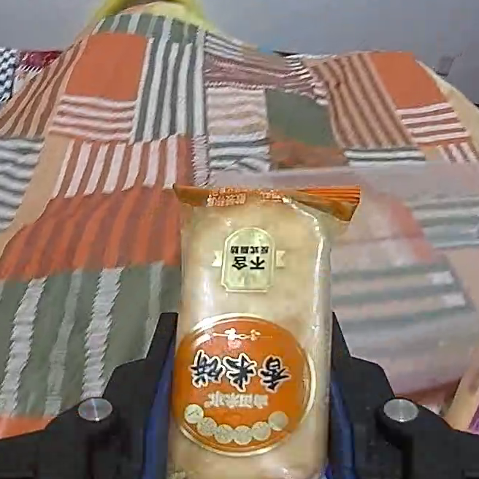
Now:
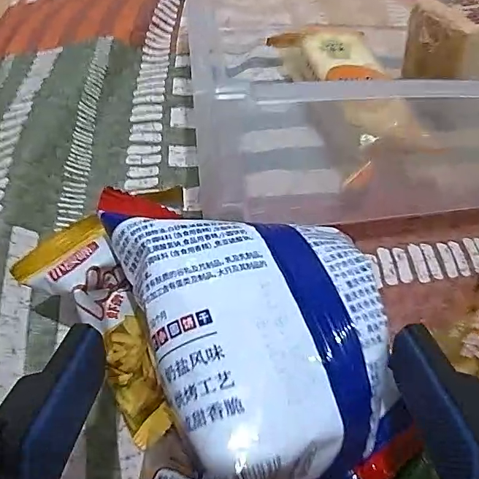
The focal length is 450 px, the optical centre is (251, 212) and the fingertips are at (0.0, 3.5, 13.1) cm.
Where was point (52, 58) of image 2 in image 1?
[115, 277]
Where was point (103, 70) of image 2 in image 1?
[159, 292]
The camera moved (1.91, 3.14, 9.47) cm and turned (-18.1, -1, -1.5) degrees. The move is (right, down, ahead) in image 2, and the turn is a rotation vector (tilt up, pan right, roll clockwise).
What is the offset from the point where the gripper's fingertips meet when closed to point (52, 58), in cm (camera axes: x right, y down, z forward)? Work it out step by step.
Match in image 1: (115, 277)
Lens distortion: too large to triangulate
Depth by eye ≈ 23.0 cm
Right of the camera ≈ -11.5 cm
Down from the camera ≈ -8.9 cm
From the fingertips = (right, down, depth) − fingertips = (-11.5, -8.9, 23.0) − (0.0, 3.5, 13.1) = (-11.5, -12.4, 9.9) cm
Between the fingers? no
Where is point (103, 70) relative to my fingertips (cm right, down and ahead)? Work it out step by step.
Match in image 1: (159, 292)
Lens distortion: too large to triangulate
Depth by eye ≈ 22.5 cm
Right of the camera ≈ -8.0 cm
Down from the camera ≈ -7.6 cm
From the fingertips = (right, down, depth) − fingertips = (-8.0, -7.6, 22.5) − (0.0, 3.5, 13.1) = (-8.0, -11.1, 9.4) cm
Between the fingers? no
